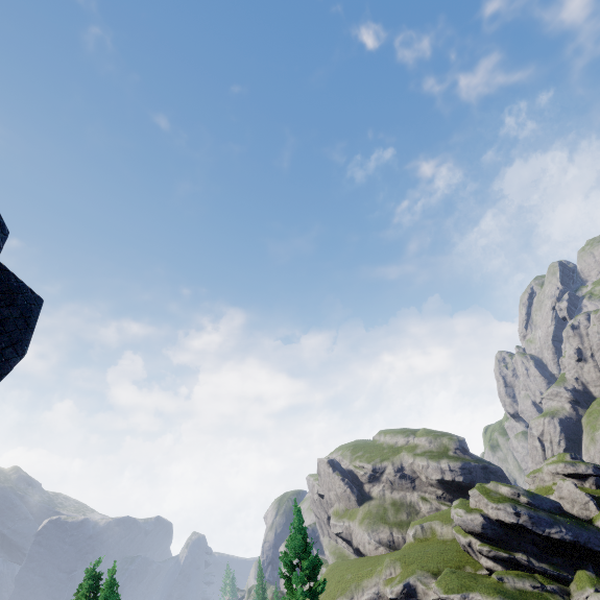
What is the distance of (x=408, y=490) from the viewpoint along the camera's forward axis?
70114 mm

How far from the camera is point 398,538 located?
203 ft

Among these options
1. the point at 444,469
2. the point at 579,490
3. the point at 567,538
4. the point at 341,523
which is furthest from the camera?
the point at 341,523

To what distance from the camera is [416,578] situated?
45030 mm

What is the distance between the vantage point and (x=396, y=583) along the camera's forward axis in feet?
150

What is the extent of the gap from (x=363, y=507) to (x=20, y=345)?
81065 mm

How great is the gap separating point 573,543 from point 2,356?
189 ft

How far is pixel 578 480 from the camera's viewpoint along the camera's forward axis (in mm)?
48972

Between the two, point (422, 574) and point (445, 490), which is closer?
point (422, 574)

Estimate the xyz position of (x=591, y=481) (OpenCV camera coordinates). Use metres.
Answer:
(43.78, 27.33, 47.91)

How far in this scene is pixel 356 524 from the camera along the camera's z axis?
68.5 metres

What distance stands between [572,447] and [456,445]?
28474 mm

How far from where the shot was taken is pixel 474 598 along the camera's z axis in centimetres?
3700

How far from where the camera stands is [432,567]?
46.2 m

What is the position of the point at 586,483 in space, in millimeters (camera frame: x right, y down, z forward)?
(43295, 27729, 48077)

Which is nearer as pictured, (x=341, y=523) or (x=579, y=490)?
(x=579, y=490)

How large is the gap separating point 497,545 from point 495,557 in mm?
1601

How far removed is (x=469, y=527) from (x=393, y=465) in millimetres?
30587

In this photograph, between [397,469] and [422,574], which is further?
[397,469]

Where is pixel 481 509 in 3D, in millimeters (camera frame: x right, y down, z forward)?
(25685, 29605, 45436)

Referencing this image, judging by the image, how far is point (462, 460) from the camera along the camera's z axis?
221 feet

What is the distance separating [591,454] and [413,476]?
38.5 m

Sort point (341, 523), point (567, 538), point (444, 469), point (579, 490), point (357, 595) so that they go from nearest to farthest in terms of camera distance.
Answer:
point (567, 538) < point (579, 490) < point (357, 595) < point (444, 469) < point (341, 523)
